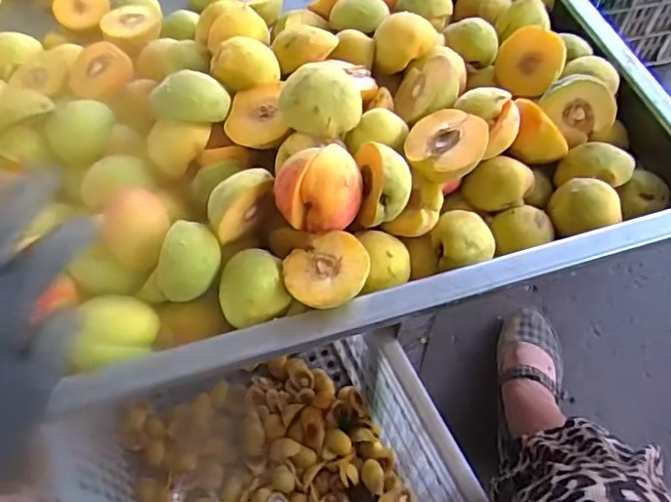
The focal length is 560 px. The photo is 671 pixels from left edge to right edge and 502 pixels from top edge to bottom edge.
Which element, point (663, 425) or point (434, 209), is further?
point (663, 425)

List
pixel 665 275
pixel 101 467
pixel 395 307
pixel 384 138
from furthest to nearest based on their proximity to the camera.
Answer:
1. pixel 665 275
2. pixel 101 467
3. pixel 384 138
4. pixel 395 307

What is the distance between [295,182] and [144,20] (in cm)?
33.6

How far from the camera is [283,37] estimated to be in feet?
1.655

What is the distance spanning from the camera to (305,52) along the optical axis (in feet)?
1.627

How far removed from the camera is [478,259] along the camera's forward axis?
416mm

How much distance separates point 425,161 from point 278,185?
0.372 ft

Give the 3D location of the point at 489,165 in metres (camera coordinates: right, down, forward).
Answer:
(0.125, -0.069, 0.455)

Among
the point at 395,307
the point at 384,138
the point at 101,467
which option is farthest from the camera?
the point at 101,467

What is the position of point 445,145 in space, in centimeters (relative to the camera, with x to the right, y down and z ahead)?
(8.3, -8.0, 42.5)

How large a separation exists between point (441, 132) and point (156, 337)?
0.261 m

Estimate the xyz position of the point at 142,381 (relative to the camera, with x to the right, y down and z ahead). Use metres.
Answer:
(-0.125, 0.085, 0.363)

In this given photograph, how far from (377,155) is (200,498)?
562mm

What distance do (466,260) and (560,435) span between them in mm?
233

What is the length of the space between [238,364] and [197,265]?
75 mm

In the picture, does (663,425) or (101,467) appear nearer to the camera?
(101,467)

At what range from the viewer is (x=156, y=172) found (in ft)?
1.498

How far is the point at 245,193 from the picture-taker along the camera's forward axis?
1.304 ft

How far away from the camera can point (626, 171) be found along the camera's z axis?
18.14 inches

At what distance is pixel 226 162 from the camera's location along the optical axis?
0.448 meters

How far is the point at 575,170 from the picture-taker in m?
0.473

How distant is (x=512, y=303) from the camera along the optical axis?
871 millimetres

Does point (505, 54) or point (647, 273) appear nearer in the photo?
point (505, 54)
